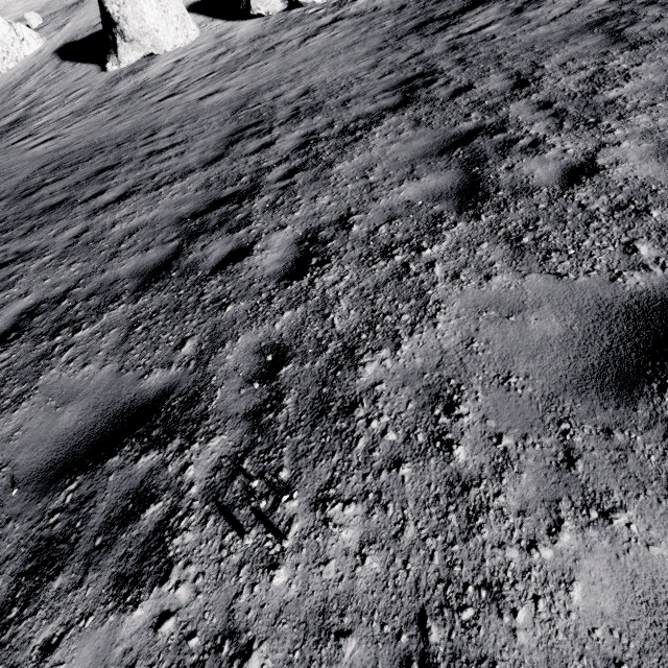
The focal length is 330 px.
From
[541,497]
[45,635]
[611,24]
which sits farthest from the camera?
[611,24]

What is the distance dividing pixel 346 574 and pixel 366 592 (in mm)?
131

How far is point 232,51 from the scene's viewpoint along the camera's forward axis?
1631 cm

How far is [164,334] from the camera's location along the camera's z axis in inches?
139

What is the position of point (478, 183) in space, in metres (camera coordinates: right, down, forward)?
(1.76, -1.84, 4.07)

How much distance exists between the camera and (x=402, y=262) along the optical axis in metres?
3.38

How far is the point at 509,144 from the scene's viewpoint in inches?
180

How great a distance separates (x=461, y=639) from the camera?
1.51 m

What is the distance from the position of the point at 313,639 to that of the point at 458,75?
9482mm

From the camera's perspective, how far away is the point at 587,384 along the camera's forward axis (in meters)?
2.11

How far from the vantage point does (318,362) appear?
275 cm

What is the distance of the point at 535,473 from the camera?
6.11 ft

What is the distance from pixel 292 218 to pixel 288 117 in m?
5.19

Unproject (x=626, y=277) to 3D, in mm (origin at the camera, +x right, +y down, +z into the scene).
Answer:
(2279, -443, 2600)

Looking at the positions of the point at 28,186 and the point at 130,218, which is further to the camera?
the point at 28,186

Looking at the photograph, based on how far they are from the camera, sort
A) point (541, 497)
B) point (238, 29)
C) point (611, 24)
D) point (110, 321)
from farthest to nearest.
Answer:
1. point (238, 29)
2. point (611, 24)
3. point (110, 321)
4. point (541, 497)

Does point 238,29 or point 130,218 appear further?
point 238,29

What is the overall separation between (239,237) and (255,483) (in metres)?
3.45

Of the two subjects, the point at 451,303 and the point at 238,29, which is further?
the point at 238,29

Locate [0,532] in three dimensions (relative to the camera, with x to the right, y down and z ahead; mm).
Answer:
(-2395, 1428, 2398)

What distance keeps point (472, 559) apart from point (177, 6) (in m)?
28.0

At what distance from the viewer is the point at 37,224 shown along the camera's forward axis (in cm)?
726

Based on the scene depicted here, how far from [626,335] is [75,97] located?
26.3 metres
